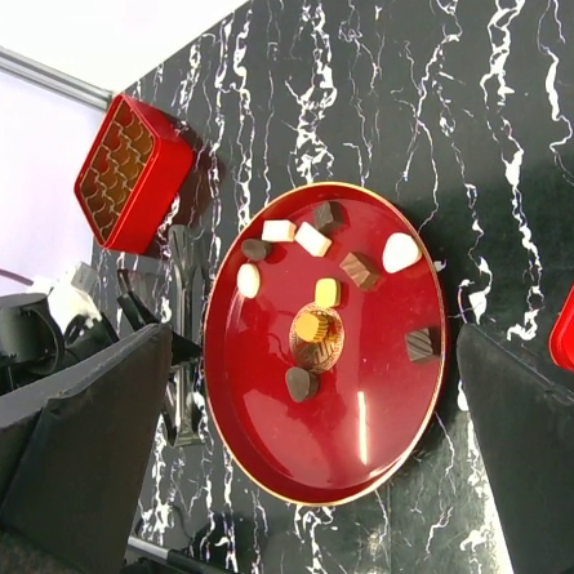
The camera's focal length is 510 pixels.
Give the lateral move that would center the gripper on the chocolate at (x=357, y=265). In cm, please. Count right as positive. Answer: +3.8
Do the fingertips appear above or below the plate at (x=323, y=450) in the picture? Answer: above
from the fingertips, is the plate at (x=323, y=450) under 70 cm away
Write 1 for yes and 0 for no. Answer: 1
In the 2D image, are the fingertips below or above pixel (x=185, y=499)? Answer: above
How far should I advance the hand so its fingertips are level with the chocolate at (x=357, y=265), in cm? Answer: 21.9
